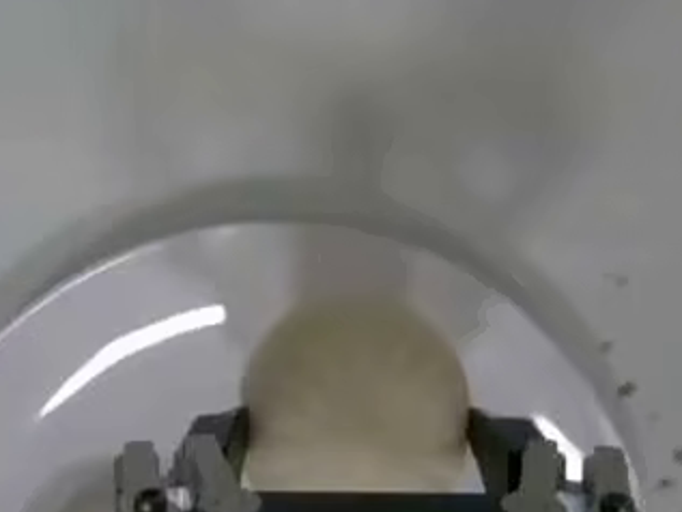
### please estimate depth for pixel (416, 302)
~297 mm

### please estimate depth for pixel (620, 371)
~327 mm

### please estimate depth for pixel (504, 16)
~322 mm

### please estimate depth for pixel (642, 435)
~327 mm

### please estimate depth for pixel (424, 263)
~293 mm

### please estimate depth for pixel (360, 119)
~312 mm

